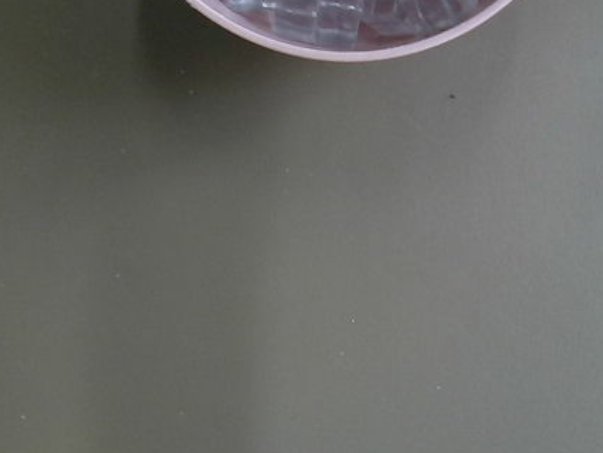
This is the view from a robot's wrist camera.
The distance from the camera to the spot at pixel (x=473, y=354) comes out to 36.2 cm.
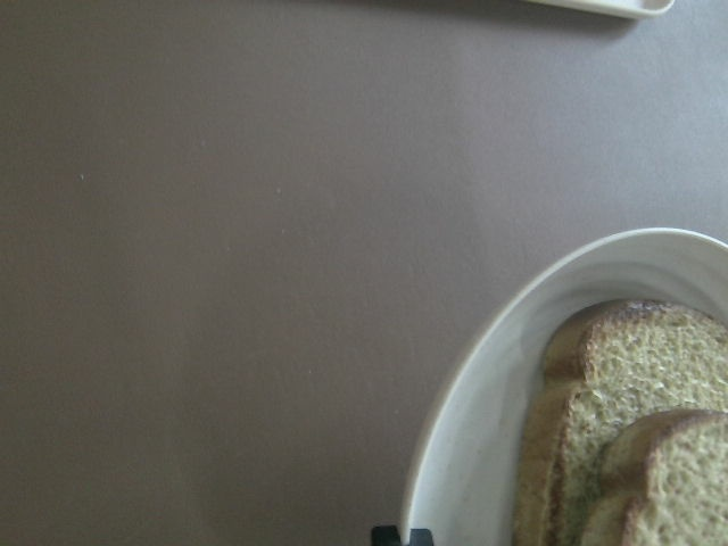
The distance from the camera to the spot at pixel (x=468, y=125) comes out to 25.1 cm.
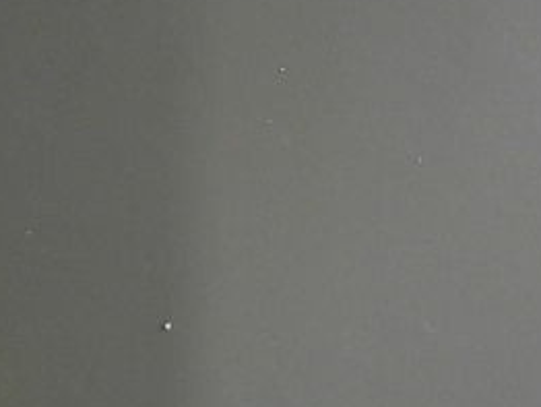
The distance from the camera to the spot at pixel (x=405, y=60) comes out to 34.2 cm.
